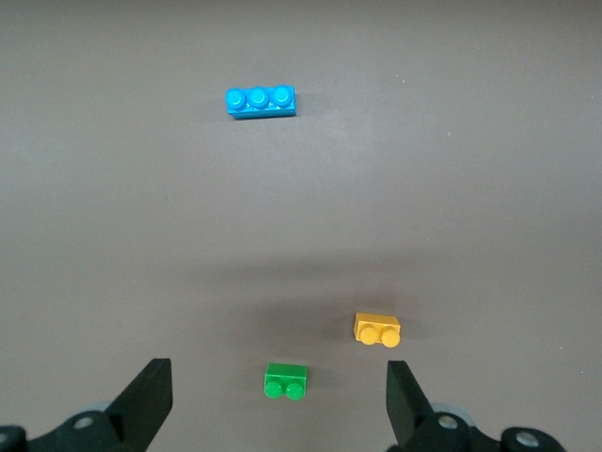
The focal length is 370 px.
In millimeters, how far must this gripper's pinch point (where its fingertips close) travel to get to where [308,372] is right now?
455

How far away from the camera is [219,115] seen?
535mm

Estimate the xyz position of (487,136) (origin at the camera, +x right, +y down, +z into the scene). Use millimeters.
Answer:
(269, -138, 530)

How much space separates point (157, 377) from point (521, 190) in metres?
0.566

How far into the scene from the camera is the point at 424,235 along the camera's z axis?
1.812ft

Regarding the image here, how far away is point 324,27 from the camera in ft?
1.689

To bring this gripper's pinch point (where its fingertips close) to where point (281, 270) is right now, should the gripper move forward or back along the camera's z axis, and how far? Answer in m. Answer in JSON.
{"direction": "forward", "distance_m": 0.400}

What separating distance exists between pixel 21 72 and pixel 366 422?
0.756 meters

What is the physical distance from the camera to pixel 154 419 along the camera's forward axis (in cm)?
14.1

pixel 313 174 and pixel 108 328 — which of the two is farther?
pixel 108 328

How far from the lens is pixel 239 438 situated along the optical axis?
606mm

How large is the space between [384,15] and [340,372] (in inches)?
21.24

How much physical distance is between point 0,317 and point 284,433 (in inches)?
19.66

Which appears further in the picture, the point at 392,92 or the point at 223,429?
the point at 223,429

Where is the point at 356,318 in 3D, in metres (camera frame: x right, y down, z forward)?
(0.080, 0.134, 0.553)

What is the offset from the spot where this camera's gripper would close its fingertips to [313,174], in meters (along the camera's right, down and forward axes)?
(0.025, -0.145, 0.380)

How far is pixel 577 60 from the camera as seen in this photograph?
0.514 m

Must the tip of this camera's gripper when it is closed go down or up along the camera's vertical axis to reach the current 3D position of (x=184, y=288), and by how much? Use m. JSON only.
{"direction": "down", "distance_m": 0.030}

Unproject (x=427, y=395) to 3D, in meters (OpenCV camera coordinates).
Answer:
(0.200, 0.267, 0.587)

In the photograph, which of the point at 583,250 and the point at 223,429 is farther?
the point at 223,429

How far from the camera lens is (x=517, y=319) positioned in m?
0.566

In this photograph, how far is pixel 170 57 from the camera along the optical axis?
20.67 inches

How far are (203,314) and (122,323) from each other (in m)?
0.133

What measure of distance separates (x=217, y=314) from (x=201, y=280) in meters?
0.060

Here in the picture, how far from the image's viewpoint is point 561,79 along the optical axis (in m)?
0.518
